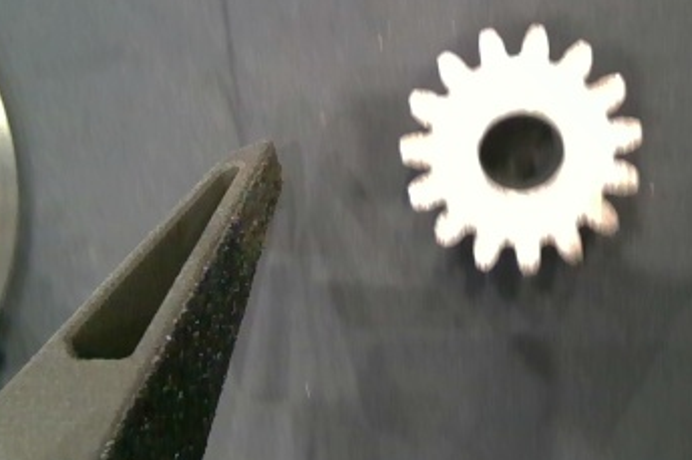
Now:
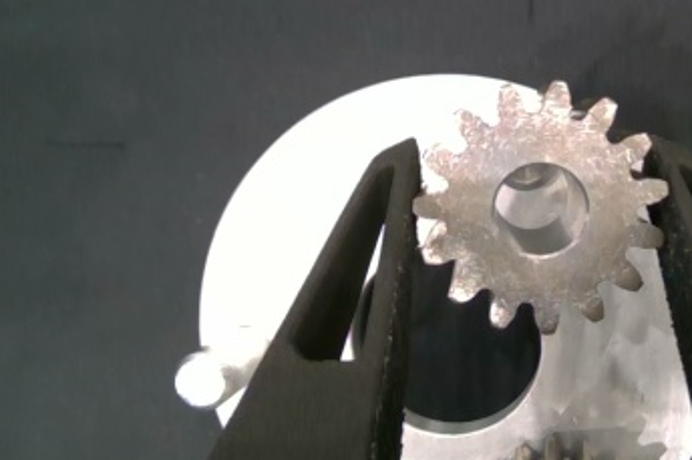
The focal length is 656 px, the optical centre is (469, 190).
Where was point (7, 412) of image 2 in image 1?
out of view
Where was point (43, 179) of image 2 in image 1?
out of view
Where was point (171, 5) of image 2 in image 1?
out of view
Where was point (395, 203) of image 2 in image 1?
on the gripper
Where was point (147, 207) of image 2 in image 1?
out of view
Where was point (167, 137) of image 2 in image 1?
out of view
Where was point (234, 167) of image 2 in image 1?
out of view
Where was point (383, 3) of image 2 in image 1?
out of view
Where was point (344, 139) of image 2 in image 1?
out of view
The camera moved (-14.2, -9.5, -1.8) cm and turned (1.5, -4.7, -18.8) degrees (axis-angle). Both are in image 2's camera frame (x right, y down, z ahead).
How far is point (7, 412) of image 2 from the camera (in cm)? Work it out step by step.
Match in image 1: out of view, so can't triangulate
Depth by eye ≈ 20.0 cm
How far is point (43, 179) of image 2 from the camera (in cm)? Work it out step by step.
Match in image 1: out of view, so can't triangulate
Depth by eye ≈ 19.2 cm
